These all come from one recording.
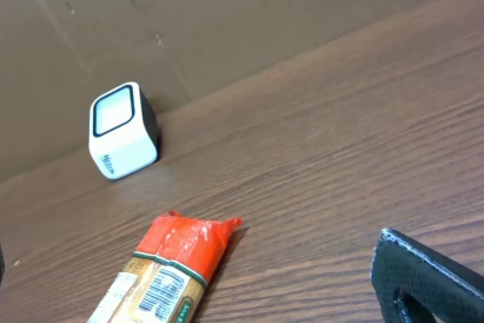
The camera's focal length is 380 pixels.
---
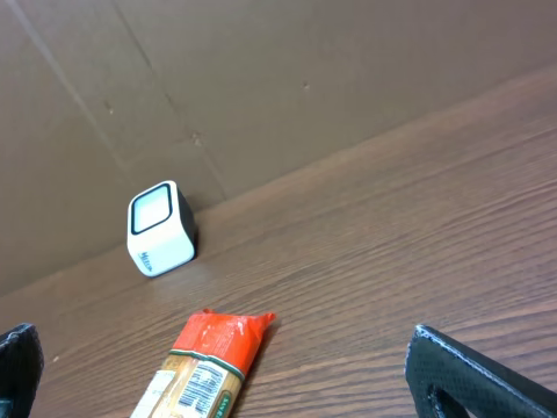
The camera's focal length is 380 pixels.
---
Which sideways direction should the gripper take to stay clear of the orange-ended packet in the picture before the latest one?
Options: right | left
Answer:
right
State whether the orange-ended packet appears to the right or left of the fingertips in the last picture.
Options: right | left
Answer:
left
